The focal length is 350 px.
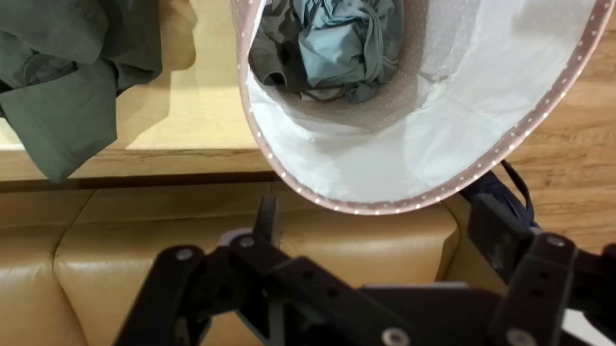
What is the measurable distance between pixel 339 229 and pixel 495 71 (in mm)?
700

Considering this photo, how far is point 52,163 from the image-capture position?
2.132 ft

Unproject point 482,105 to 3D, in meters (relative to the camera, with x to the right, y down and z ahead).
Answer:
(0.217, -0.087, 0.445)

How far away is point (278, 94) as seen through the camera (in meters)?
0.622

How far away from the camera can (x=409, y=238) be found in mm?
1079

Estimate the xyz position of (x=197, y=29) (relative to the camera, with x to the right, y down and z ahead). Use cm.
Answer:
(-22.4, -28.6, 70.0)

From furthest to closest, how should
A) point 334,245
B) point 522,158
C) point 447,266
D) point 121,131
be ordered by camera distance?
1. point 522,158
2. point 447,266
3. point 334,245
4. point 121,131

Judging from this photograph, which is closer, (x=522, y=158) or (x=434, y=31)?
(x=434, y=31)

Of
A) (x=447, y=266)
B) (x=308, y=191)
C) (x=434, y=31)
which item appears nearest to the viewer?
(x=308, y=191)

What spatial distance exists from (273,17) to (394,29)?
22.5cm

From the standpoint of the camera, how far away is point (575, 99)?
1.510 meters

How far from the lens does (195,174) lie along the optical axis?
1293mm

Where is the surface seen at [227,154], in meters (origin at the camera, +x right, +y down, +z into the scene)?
(-0.297, -0.071, 1.265)

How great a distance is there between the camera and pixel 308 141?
50.5 cm

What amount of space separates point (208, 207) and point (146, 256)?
0.240 meters

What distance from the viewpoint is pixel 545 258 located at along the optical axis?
0.103m

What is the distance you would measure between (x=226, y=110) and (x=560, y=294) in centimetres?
76.4

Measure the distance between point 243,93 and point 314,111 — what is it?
0.333 m

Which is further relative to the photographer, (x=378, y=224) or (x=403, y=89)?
(x=378, y=224)

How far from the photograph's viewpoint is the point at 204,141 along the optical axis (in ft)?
2.665

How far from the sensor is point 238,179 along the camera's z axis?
1.319m

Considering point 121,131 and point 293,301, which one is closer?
point 293,301

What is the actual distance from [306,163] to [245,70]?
0.158 metres
